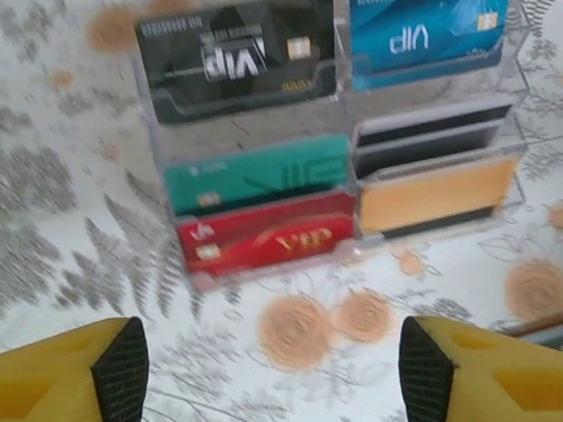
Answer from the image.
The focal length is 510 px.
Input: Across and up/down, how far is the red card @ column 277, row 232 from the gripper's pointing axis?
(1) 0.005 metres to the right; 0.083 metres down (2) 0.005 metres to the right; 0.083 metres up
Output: (1) 0.005 metres to the right; 0.083 metres down
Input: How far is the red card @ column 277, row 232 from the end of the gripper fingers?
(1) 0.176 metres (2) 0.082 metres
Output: (1) 0.176 metres
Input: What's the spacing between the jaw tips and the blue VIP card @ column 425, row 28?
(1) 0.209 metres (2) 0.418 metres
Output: (1) 0.209 metres
